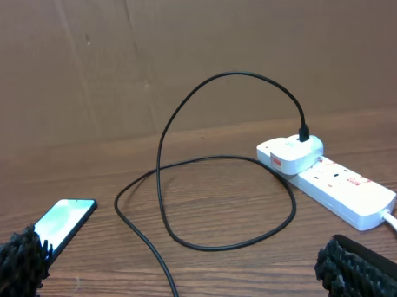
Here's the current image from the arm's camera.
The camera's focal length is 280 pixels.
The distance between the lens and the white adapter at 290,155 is 37.5 centimetres.
